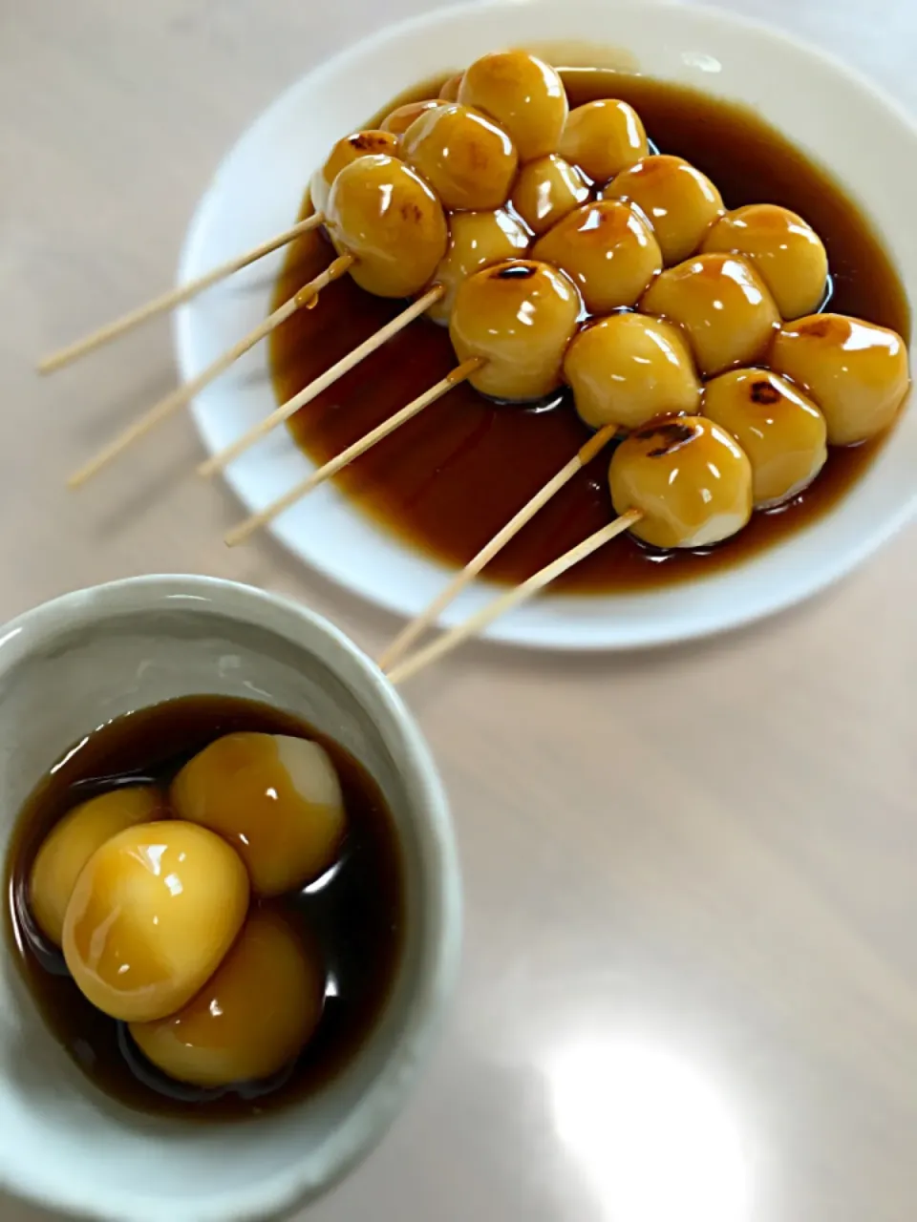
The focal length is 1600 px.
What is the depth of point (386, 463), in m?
0.352
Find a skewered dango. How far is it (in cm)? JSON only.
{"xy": [387, 225], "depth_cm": 35.1}
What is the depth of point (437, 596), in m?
0.327
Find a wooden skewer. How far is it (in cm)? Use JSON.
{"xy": [173, 298], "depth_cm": 34.8}
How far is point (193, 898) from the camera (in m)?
0.249
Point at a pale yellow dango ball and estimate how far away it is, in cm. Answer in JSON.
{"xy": [154, 917], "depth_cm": 24.4}
